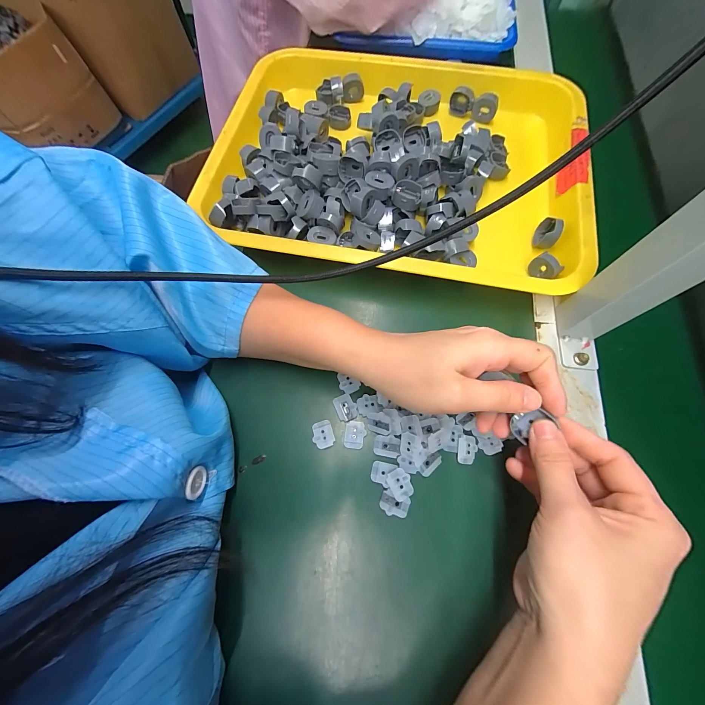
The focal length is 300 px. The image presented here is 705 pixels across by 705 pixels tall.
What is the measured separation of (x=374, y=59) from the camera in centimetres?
37.0

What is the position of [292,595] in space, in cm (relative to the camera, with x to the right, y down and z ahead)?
(-4.3, 17.6, 21.8)

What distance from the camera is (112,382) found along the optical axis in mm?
200

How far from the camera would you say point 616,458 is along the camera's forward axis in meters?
0.172

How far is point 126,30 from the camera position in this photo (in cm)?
111.6

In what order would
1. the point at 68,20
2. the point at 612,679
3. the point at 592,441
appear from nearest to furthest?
the point at 612,679 → the point at 592,441 → the point at 68,20

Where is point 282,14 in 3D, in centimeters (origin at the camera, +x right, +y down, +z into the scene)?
(-10.3, -49.8, 44.2)

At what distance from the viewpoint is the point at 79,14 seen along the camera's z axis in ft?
3.341

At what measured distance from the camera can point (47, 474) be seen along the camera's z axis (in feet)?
0.477

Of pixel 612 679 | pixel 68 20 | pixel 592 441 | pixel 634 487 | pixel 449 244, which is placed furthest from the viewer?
pixel 68 20

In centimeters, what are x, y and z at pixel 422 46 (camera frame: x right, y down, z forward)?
(9.0, -39.4, 38.7)

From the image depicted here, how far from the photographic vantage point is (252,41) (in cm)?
47.8

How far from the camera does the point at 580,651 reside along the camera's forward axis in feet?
0.430

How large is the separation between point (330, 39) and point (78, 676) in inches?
25.06

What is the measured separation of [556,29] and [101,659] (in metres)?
1.692

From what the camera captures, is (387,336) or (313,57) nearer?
(387,336)

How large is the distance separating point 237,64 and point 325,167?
0.426m

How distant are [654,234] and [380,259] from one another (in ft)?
0.560

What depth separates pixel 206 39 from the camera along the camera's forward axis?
52.1cm

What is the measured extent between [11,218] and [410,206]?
27.3cm

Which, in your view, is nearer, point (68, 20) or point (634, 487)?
point (634, 487)

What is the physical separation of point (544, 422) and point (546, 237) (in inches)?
7.66

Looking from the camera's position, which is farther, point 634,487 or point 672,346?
point 672,346
